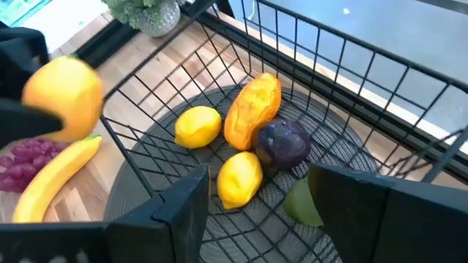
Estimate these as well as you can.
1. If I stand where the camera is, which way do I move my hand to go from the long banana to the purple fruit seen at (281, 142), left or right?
Right.
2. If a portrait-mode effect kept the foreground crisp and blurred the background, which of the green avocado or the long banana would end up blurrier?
The long banana.
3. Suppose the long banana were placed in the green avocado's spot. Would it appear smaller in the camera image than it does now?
No.
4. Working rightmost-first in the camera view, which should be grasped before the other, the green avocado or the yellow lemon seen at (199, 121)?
The green avocado.
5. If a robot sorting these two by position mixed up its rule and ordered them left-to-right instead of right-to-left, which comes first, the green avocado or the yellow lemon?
The yellow lemon.
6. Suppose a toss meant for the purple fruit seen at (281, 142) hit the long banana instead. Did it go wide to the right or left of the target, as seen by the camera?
Left.
